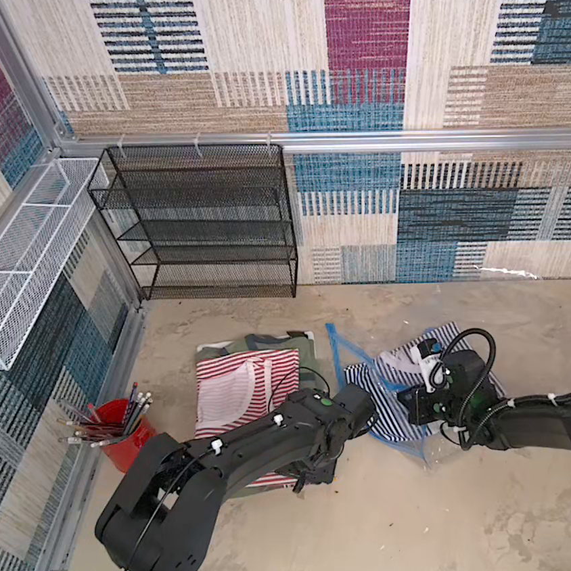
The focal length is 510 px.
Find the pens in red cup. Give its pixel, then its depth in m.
(93, 431), 0.871 m
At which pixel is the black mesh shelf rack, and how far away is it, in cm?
(197, 216), 111.2 cm
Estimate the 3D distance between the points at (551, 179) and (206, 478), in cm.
91.1
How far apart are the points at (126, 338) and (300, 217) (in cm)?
50.1
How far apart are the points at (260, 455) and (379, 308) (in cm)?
69.8
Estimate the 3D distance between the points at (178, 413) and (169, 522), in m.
0.588
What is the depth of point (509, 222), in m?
1.145
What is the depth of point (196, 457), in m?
0.500
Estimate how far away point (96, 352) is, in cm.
110.2
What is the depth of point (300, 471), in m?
0.792
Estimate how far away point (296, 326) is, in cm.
115.1
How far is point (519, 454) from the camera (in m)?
0.958
